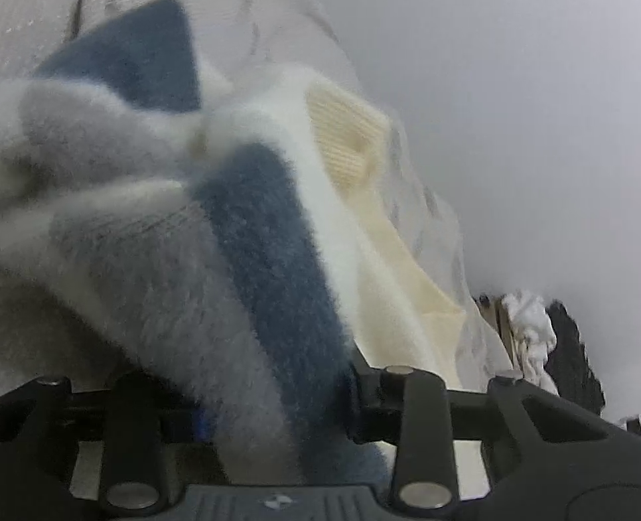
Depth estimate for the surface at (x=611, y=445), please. 6.9 cm from the camera.
